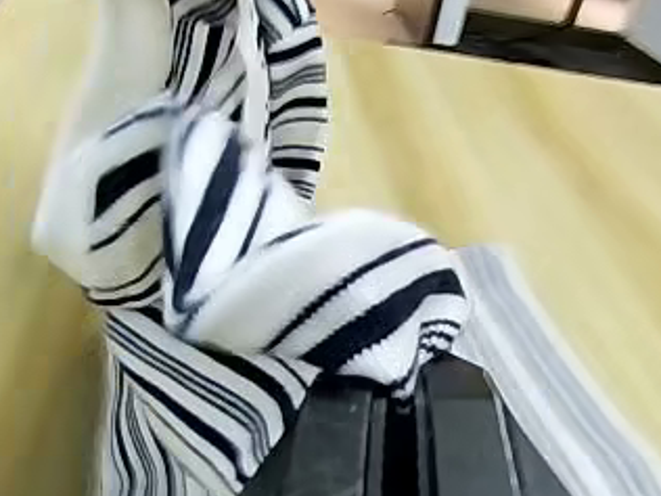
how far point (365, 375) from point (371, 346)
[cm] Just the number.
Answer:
0.4
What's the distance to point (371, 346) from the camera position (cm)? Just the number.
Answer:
8.1
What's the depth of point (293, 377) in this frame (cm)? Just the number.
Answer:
8.6
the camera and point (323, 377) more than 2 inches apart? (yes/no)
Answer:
yes
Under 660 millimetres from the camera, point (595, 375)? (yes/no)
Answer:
yes
